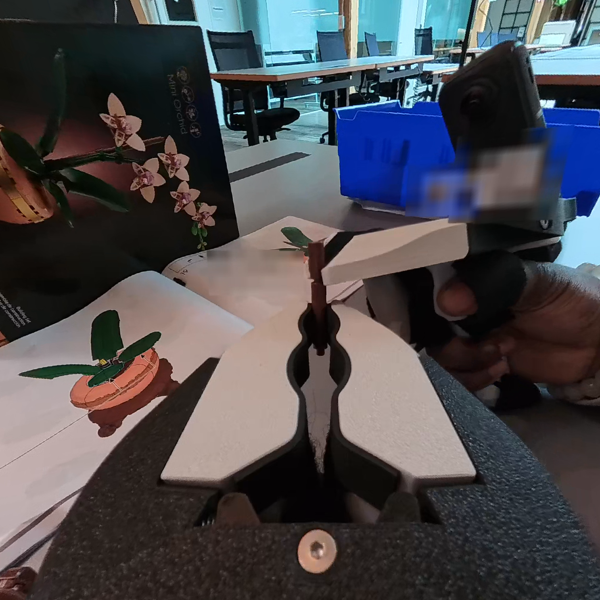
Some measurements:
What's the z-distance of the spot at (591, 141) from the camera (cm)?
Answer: Its depth is about 28.5 cm.
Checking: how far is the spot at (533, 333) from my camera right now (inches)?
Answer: The depth is 6.3 in.
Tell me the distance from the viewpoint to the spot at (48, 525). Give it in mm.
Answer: I'd estimate 153 mm.
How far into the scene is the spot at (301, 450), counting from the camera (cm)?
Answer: About 7.2 cm.
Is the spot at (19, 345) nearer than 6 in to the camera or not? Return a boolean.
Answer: false
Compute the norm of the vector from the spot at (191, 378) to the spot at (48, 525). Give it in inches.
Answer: I'd say 5.5 in.
